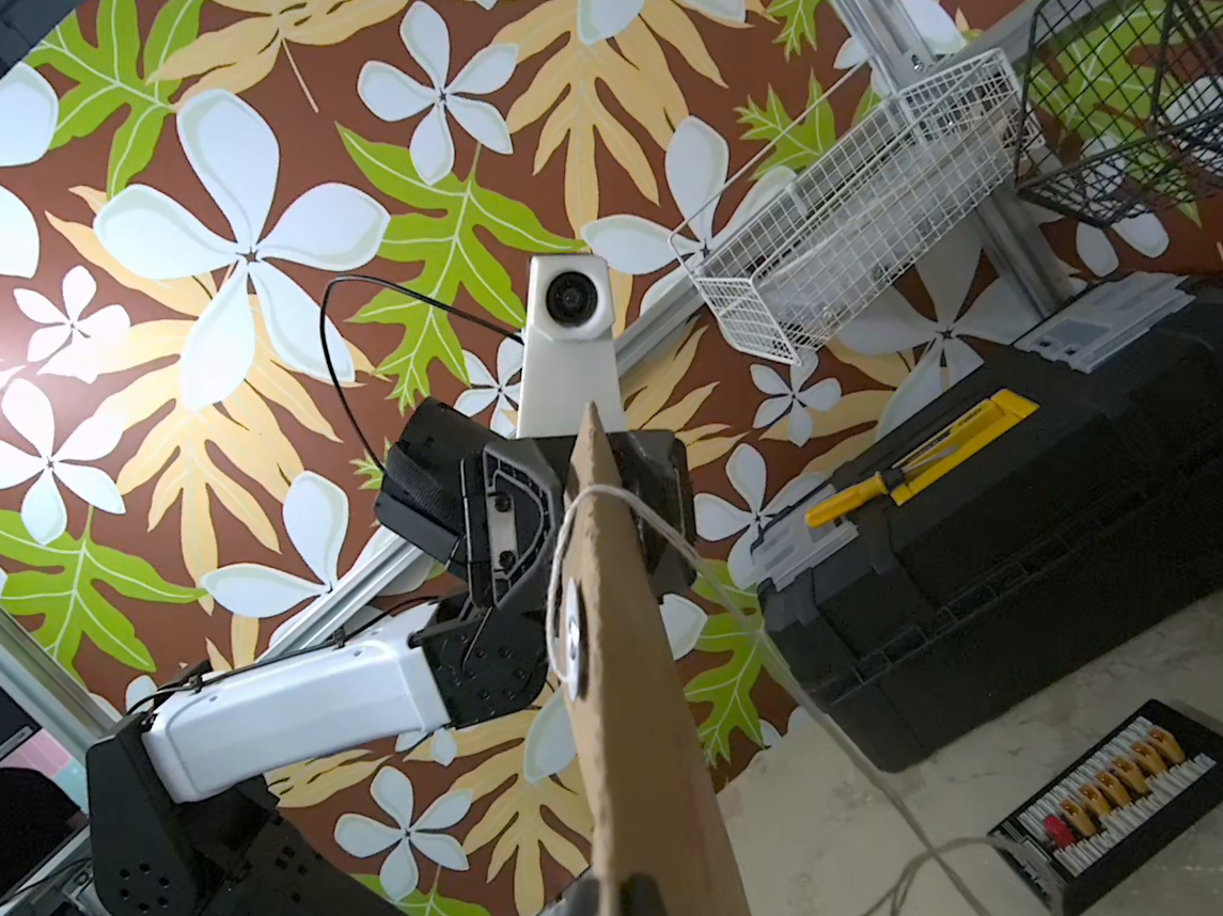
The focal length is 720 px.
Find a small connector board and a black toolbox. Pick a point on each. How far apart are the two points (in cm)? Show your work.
Small connector board: at (1161, 769), depth ≈ 44.7 cm
Black toolbox: at (1176, 462), depth ≈ 49.6 cm
Offset in the image plane ≈ 18.7 cm
Depth offset = 49.6 - 44.7 = 4.9 cm
Total distance = √(offset in the image plane² + depth offset²) = √(18.7² + 4.9²) = 19.3 cm
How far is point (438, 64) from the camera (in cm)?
67.4
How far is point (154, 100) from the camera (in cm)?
65.4
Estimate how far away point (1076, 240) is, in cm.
69.6
